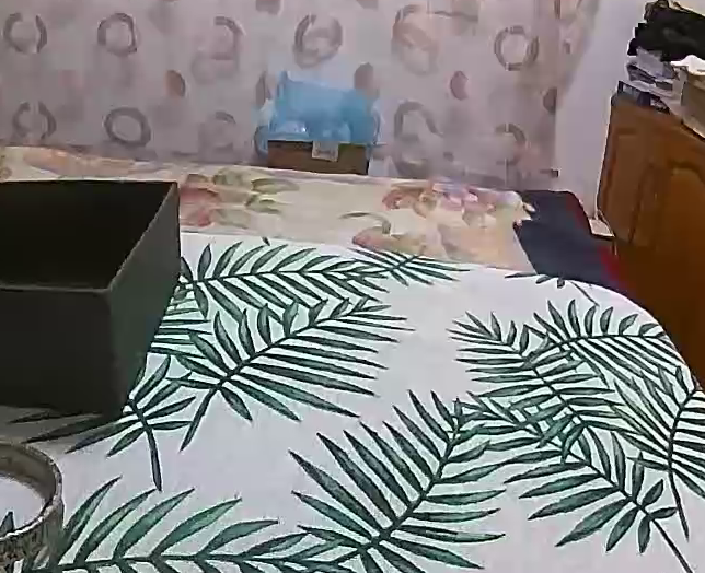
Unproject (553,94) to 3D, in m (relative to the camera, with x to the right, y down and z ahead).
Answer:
(0.693, -0.643, 2.122)

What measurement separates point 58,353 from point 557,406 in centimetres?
21.8

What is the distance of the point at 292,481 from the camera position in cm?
23.2

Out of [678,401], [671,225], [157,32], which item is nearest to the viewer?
[678,401]

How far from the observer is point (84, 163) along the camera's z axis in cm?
141.3

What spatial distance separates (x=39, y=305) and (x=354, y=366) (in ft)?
0.462

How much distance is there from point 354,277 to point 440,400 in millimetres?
114

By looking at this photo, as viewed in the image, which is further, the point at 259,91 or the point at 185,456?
the point at 259,91

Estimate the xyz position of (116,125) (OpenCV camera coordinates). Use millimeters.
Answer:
(-748, -560, 2120)

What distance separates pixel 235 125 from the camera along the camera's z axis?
2161 millimetres

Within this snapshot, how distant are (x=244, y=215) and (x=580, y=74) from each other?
1454 mm

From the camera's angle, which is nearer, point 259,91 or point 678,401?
point 678,401

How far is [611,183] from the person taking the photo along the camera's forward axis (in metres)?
2.184

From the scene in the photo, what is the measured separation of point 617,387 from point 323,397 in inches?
6.07

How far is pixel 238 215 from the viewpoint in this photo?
1.252m

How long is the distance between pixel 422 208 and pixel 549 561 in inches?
47.58

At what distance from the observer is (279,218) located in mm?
1262

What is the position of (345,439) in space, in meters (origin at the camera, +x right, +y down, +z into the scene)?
(-0.002, 0.058, 0.257)

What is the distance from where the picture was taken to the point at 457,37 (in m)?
2.061

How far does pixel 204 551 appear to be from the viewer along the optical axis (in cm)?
19.6

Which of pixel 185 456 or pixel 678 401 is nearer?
pixel 185 456

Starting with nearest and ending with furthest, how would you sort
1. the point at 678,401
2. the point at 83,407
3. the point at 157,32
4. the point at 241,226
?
1. the point at 83,407
2. the point at 678,401
3. the point at 241,226
4. the point at 157,32

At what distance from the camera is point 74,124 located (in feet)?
6.901
